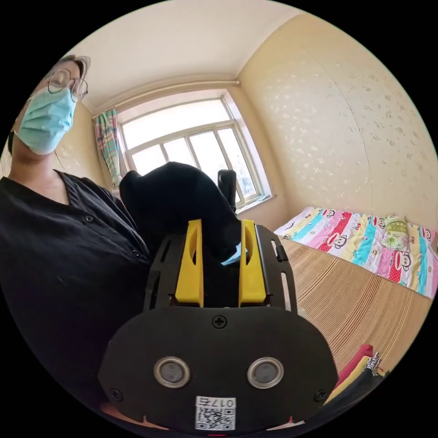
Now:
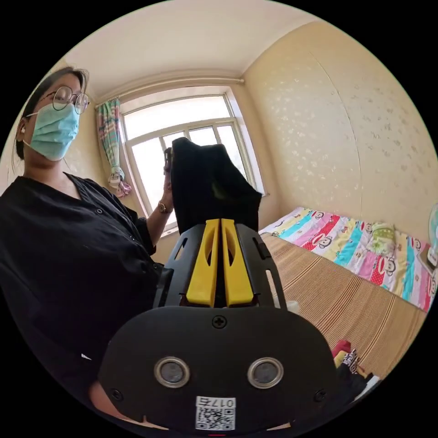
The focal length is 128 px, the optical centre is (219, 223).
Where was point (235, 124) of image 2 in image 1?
[236, 127]
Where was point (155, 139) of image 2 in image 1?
[156, 146]
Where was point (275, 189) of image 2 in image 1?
[282, 190]
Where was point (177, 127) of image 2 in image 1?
[177, 133]
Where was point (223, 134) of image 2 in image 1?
[224, 137]
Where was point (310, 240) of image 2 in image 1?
[325, 241]
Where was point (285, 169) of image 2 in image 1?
[291, 168]
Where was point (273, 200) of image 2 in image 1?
[281, 201]
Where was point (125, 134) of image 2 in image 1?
[124, 144]
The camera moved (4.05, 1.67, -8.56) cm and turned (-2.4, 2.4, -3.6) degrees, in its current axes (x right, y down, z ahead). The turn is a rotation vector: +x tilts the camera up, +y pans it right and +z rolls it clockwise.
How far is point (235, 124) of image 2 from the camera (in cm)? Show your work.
In image 1: (236, 127)
Lens distortion: too large to triangulate
Estimated depth ≈ 207.5 cm
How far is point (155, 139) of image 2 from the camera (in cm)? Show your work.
In image 1: (156, 146)
Lens distortion: too large to triangulate
Estimated depth ≈ 179.4 cm
